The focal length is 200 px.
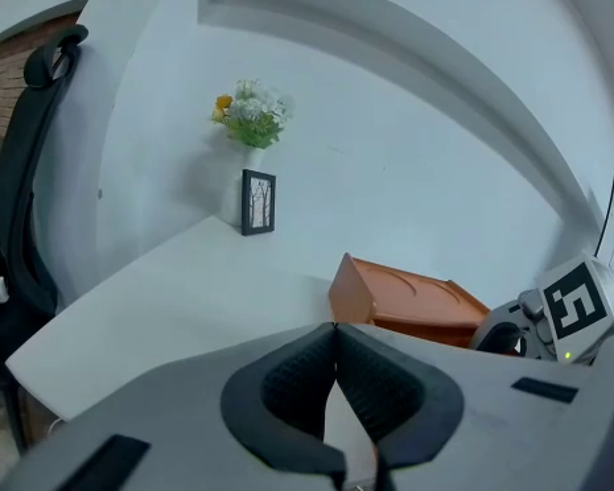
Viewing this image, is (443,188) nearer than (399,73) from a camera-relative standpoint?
No

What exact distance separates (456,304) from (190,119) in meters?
0.86

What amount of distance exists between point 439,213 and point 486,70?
0.57m

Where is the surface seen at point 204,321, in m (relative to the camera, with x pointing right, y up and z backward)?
(-0.119, -0.088, -0.216)

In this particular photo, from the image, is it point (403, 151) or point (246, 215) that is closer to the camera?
point (246, 215)

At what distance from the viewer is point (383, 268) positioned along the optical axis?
0.33 metres

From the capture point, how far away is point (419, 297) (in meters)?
0.26

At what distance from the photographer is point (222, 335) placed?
0.21 m

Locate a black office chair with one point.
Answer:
[23,184]

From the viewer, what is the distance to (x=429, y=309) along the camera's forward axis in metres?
0.23

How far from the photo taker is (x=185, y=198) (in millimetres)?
631

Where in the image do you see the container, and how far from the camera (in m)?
[411, 302], 0.239 m

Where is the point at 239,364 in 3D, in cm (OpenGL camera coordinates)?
(-2.7, -4.6, -7.1)

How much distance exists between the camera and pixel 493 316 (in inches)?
7.27

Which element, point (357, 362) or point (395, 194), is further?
point (395, 194)

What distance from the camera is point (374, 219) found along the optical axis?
2.224 feet

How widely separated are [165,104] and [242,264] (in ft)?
2.10

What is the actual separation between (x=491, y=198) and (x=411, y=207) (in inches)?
17.90

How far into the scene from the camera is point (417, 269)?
0.76 m
